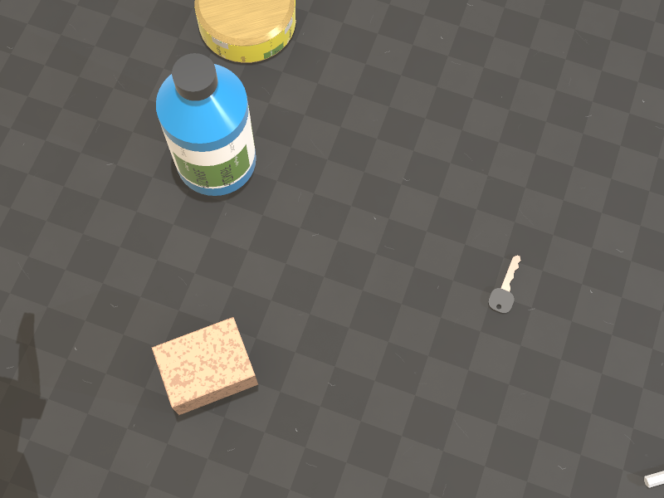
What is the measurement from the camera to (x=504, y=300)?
2.283 feet

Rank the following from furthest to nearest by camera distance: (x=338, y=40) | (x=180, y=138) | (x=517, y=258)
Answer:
(x=338, y=40)
(x=517, y=258)
(x=180, y=138)

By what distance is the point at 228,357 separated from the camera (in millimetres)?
644

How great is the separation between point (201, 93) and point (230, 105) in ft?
0.104

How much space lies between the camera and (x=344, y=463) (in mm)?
656

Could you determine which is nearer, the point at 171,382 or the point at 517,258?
the point at 171,382

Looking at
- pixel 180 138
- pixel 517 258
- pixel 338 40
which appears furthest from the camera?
pixel 338 40

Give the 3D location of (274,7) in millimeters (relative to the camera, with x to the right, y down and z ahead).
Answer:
(-49, -204, 746)

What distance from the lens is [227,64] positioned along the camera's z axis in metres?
0.767

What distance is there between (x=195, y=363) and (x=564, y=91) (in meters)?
0.389

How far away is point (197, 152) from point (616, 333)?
13.80 inches

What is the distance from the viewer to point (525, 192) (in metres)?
0.730

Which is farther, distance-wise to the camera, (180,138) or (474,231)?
(474,231)

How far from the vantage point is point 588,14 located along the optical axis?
0.789 m

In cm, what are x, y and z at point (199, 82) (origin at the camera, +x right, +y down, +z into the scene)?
(-9.0, -11.3, 60.4)

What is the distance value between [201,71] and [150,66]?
0.577 feet

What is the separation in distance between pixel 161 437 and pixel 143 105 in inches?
11.02

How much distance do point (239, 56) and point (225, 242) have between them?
0.164 metres

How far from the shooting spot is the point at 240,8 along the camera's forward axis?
74.5cm

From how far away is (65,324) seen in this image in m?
0.688

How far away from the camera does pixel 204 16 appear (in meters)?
0.742

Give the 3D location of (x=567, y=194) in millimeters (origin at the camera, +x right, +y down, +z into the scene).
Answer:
(194, -45, 730)

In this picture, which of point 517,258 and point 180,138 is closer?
point 180,138
